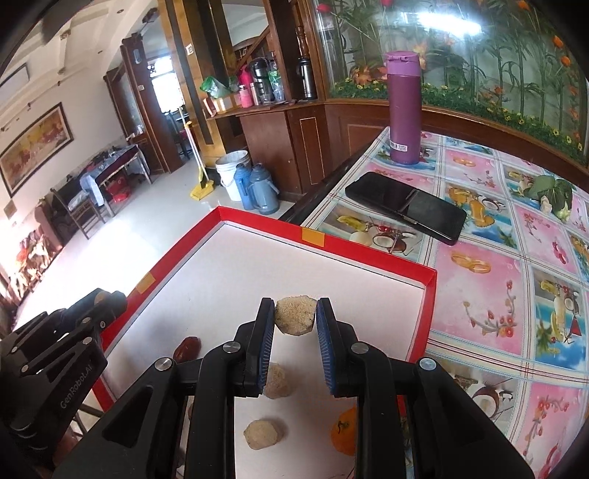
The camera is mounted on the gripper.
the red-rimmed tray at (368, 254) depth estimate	7.9 inches.
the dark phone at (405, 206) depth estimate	10.4 inches.
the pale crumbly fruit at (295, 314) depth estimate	4.7 inches.
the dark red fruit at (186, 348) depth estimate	6.3 inches.
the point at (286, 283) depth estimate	8.4 inches.
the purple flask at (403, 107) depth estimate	12.1 inches.
